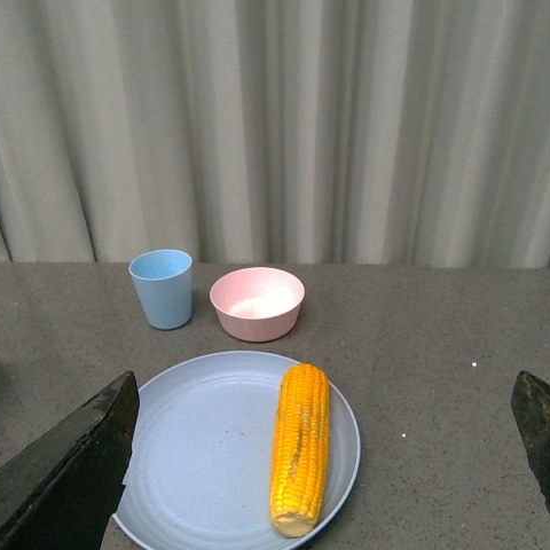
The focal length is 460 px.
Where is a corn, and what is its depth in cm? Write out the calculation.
Position in the image: (299, 463)
Opposite edges: (273, 448), (327, 452)
Size in the image = sqrt((327 - 273)^2 + (452 - 448)^2) = 54 px
True size: about 4.6 cm
Distance from the camera = focal length * true size / size in the image = 460 * 4.6 / 54 = 39.2 cm
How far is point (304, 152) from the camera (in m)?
0.666
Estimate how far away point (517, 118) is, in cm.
64.7
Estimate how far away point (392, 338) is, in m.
0.575
